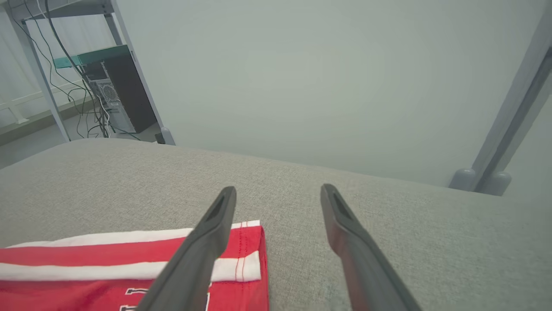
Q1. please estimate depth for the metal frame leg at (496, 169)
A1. Approximately 429 mm.

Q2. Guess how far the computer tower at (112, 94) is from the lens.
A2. Depth: 1214 mm.

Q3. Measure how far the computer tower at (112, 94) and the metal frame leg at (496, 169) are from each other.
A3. Straight line: 1681 mm.

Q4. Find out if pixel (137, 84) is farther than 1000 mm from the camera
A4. yes

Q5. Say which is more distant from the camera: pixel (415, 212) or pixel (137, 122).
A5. Pixel (137, 122) lies farther out.

